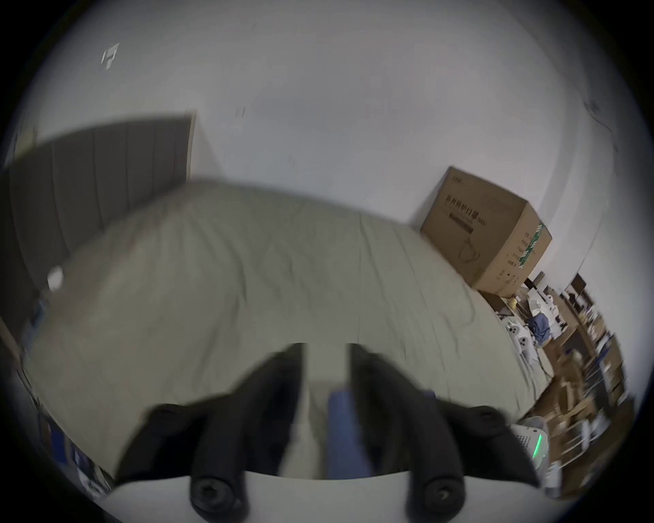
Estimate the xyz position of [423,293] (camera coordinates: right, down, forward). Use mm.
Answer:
(307, 100, 567)

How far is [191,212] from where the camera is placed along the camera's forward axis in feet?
1.809

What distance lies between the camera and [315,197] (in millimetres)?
1049

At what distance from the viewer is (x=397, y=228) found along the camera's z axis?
104.3 centimetres

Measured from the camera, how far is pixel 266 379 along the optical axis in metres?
0.072

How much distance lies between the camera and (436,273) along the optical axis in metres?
0.724

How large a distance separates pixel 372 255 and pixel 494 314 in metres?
0.628

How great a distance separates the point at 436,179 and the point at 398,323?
104.0 centimetres

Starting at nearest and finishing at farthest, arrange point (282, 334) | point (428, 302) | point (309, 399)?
point (309, 399) → point (282, 334) → point (428, 302)

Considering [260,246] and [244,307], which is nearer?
[244,307]

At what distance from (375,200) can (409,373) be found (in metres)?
0.984

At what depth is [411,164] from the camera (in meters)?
0.972

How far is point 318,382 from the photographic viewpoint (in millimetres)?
266

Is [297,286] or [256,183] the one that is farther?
[256,183]

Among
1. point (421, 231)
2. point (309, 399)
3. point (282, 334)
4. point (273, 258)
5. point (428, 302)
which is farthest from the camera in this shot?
point (421, 231)

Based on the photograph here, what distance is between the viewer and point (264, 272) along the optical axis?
1.419 ft

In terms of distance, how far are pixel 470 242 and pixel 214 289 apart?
1065mm

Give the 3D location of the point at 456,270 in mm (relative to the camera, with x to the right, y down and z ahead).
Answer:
(663, 40, 856)

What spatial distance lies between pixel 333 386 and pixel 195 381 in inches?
8.28

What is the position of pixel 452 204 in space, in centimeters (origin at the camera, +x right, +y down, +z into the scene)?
(74.0, -34.6, 96.4)

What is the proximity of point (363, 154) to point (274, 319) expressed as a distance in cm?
95.5

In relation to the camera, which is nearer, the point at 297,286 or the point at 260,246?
the point at 297,286

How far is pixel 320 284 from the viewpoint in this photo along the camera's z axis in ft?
1.499
